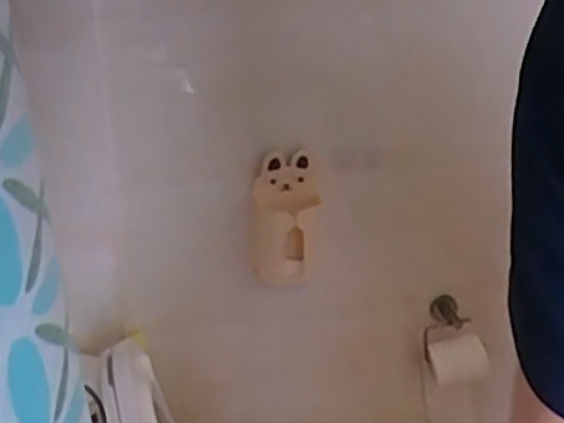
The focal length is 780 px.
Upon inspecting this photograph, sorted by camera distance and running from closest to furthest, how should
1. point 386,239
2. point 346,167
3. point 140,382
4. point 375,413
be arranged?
point 140,382
point 346,167
point 386,239
point 375,413

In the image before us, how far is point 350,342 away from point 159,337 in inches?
17.01

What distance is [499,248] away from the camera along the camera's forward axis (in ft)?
5.671

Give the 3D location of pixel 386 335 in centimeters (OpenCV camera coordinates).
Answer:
(23.2, 27.5, 173.5)

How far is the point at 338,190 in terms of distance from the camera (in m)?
1.491

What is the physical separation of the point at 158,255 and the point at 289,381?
42.9 cm

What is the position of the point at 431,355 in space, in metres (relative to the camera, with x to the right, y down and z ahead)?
(0.313, 0.302, 1.639)

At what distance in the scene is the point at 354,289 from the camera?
1.643m

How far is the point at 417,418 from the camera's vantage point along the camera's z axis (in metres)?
1.827

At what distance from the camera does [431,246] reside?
1590 mm

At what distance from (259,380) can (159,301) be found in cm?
29.0

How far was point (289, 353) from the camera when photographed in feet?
5.413

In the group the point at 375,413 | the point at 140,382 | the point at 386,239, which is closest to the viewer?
the point at 140,382

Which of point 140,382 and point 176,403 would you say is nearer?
point 140,382

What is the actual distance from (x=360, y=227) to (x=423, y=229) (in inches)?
4.95

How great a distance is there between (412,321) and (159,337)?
0.576 meters

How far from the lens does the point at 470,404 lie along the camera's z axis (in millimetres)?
1720

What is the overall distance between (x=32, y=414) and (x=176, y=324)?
52.11 inches

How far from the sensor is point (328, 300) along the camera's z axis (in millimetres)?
1629

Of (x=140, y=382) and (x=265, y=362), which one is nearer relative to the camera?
(x=140, y=382)

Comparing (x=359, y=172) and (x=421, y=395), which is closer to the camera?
(x=359, y=172)

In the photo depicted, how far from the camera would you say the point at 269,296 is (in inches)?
61.19

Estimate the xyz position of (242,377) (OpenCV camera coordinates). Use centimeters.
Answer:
(-8.2, 34.2, 160.8)
